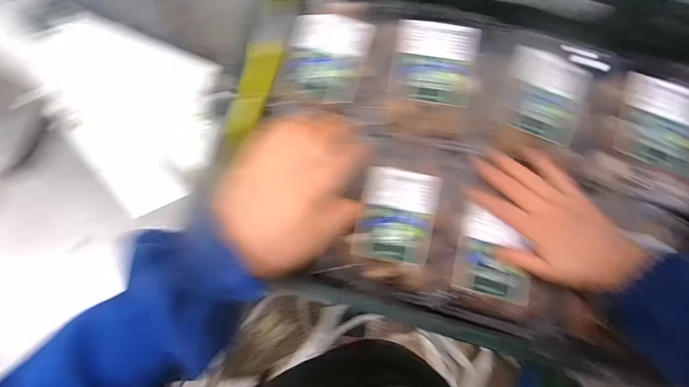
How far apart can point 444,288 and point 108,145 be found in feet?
1.780

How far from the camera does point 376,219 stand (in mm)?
420

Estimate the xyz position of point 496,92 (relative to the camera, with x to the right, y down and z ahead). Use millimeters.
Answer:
(175, -117, 441)

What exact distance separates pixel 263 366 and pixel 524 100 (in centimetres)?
127.2

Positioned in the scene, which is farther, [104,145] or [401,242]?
[104,145]

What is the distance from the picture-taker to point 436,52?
444 millimetres

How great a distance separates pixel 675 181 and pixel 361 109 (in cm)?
35.0

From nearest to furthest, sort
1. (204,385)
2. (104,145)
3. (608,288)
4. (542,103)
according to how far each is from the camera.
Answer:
(608,288)
(542,103)
(104,145)
(204,385)

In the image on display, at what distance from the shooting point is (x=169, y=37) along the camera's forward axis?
89.3 centimetres

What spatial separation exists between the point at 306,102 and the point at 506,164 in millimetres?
233

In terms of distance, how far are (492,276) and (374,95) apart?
24.0 centimetres

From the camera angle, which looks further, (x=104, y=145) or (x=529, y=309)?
(x=104, y=145)

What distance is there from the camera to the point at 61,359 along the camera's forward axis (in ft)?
0.798

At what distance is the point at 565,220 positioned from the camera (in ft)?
1.303

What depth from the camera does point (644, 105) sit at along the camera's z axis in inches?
16.98

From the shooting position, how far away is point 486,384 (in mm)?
1327

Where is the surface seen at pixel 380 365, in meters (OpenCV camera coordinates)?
(0.079, 0.379, 0.843)

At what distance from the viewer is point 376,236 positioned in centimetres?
41.6

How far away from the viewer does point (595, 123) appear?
0.443 m

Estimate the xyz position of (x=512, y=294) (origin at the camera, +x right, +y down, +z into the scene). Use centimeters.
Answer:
(17.9, 10.8, 40.9)

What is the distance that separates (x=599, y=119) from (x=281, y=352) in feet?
4.085

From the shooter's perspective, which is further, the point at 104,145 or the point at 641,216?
the point at 104,145

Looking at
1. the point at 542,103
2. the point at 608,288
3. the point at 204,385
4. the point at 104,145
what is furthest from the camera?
the point at 204,385
